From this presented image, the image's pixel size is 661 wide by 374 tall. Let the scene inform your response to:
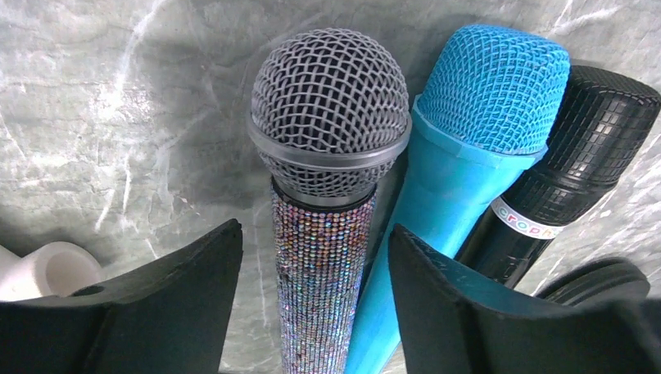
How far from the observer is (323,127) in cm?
9.0

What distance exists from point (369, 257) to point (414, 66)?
0.106 metres

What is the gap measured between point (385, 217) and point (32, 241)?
0.156m

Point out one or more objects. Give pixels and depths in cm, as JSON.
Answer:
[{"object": "glitter-handled microphone", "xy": [323, 225], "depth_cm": 11.4}]

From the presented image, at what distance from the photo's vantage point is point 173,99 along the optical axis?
0.124 metres

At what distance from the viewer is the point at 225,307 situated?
0.122m

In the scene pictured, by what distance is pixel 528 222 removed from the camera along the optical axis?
0.160 m

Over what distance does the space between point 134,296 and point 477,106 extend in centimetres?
10.5

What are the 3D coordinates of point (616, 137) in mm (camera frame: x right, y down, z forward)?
(108, -19, 132)

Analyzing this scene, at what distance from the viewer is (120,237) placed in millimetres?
153

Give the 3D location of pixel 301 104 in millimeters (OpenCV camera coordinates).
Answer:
(-7, -21, 90)

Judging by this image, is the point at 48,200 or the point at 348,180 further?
the point at 48,200

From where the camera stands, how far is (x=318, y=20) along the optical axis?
0.120 m

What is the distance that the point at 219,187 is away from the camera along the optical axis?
150 millimetres

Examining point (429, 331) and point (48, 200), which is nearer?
point (429, 331)

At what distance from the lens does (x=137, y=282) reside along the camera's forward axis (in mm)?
80

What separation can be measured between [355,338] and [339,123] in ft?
0.517
